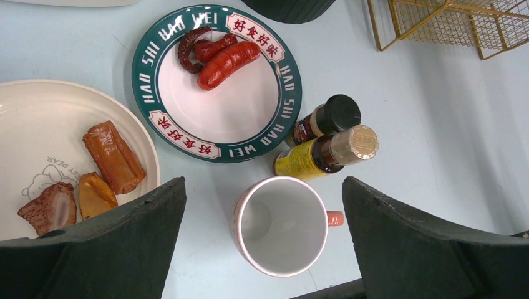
From the camera's view, does the white plate at (50, 109) sit to the right or to the left of the green-rimmed plate at (224, 124)?
left

Which is it in the photo: is the mug up or down from the green-rimmed plate at (224, 124)?
down

in the photo, which way should the gripper shift sideways to get out of the way of the mug?
left

Would going 0.3 m forward leave the gripper's fingertips short of the green-rimmed plate at (224, 124)?
No

Looking at this image, if the gripper moves 0.054 m forward, will the fingertips travel beyond the white plate at (50, 109)?
No

Down or up: in the picture, where is the mug compared with the white plate at (50, 109)?
down

